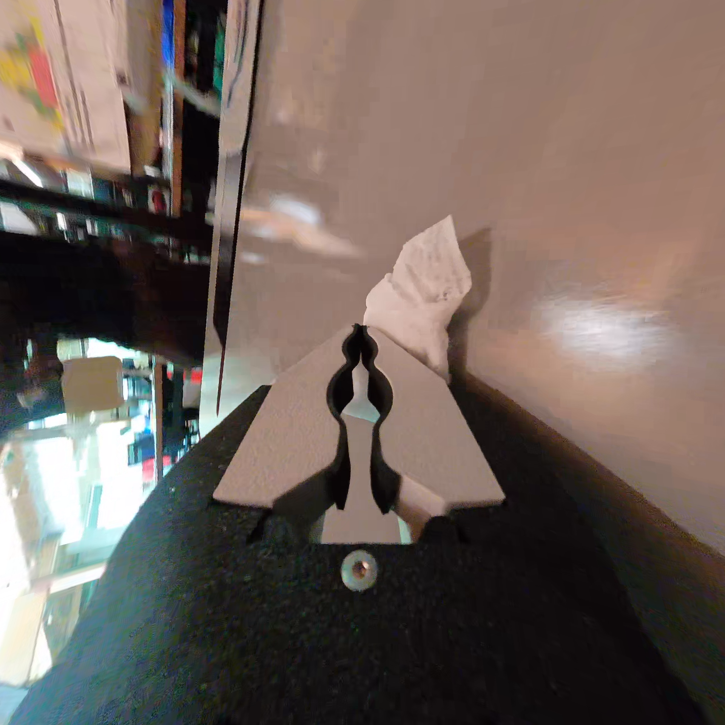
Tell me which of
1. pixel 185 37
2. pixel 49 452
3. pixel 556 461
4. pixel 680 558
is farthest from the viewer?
pixel 49 452

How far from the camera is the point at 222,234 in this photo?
17.80 inches

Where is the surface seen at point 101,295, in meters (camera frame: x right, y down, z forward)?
(-0.536, -0.138, 0.625)

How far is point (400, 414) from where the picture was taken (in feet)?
0.285

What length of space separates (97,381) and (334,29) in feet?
6.469

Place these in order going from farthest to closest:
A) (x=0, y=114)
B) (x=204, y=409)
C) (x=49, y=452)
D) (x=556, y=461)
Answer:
(x=49, y=452) > (x=204, y=409) > (x=0, y=114) > (x=556, y=461)

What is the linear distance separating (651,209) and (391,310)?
77mm

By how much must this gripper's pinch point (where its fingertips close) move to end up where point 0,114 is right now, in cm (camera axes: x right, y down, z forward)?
(-31.7, -20.2, 11.4)

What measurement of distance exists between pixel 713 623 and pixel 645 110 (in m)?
0.111

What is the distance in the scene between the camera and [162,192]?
4.266 feet

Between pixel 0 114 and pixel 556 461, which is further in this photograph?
pixel 0 114

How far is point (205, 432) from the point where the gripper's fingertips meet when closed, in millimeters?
577

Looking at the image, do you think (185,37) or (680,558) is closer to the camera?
(680,558)

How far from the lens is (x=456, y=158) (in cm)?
11.2

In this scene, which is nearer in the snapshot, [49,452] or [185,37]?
[185,37]

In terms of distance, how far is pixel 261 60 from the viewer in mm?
296

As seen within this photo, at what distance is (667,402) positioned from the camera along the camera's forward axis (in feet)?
0.219

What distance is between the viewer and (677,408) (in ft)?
0.215

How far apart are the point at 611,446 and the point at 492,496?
36 millimetres

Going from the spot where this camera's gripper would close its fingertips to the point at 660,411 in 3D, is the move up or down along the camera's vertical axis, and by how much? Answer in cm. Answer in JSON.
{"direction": "down", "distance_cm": 2.5}

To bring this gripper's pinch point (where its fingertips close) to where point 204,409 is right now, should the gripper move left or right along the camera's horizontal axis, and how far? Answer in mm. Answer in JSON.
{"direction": "left", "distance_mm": 317}

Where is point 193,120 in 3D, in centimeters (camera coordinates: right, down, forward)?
(-71.6, -102.9, 129.2)

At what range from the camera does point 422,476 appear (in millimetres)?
69

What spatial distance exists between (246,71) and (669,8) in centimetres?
39.9

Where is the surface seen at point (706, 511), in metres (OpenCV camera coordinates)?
(0.070, 0.030, 0.062)

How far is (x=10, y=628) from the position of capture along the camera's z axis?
13.252 feet

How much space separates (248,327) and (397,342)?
0.269 m
